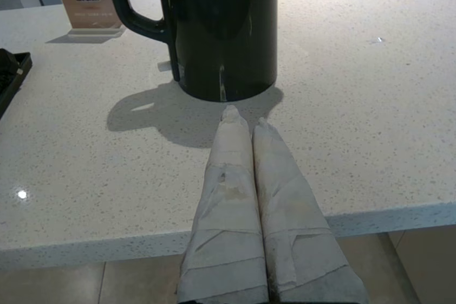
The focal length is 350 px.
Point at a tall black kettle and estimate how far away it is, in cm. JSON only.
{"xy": [215, 27], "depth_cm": 38.0}
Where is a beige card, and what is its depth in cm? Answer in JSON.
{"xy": [99, 10], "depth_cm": 59.3}
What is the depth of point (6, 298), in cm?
115.6
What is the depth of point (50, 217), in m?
0.335
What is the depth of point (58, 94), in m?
0.486
